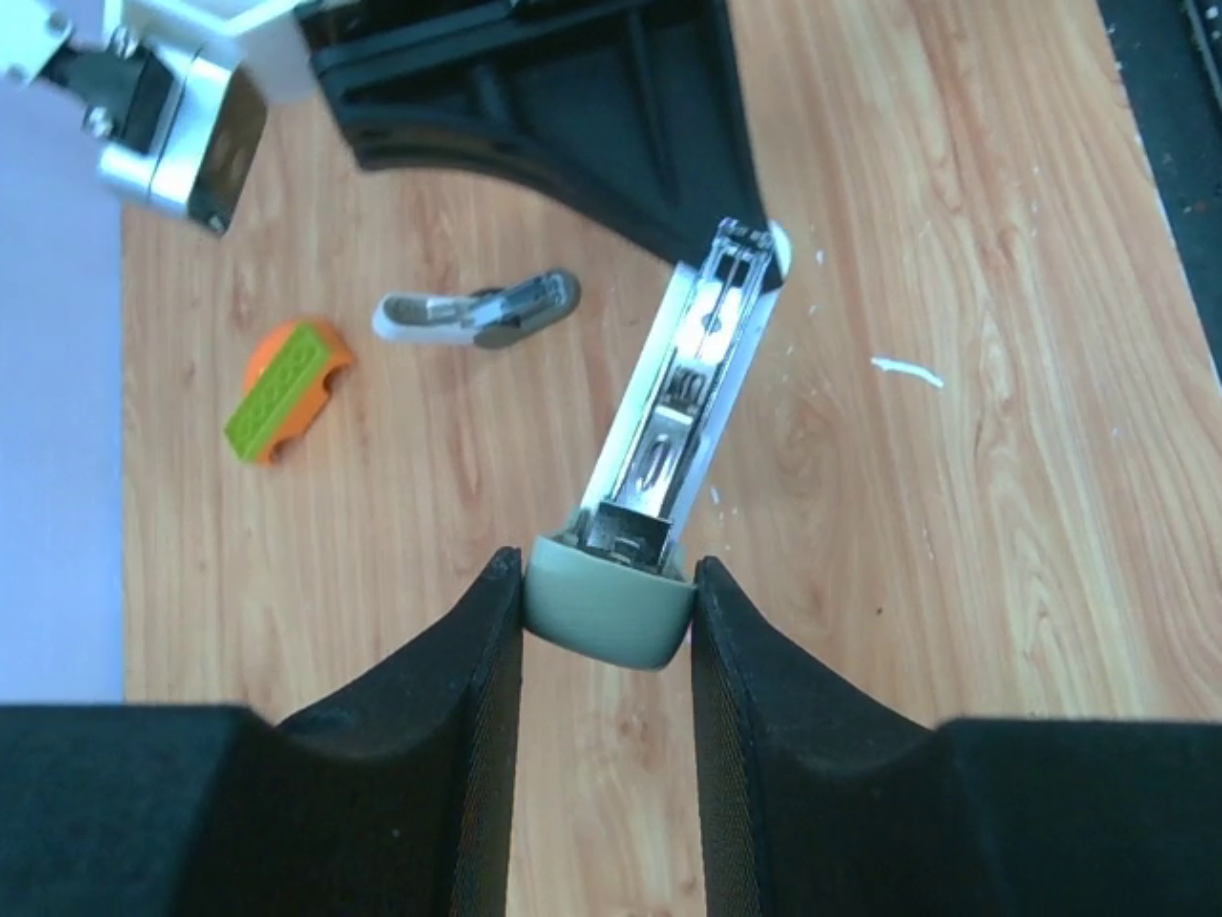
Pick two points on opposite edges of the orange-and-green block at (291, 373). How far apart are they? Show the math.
Real span ~ 10.8 cm
Edges: (238, 459), (324, 322)
Apparent span = sqrt((324 - 238)**2 + (459 - 322)**2) = 162 px
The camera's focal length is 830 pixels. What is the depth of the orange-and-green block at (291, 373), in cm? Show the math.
Distance from the camera = focal length * real span / apparent span = 830 * 10.8 / 162 = 55.3 cm
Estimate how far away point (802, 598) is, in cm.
38.0
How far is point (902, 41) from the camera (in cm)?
39.2
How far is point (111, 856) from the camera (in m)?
0.031
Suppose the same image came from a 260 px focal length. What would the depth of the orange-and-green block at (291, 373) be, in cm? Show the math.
Distance from the camera = focal length * real span / apparent span = 260 * 10.8 / 162 = 17.3 cm
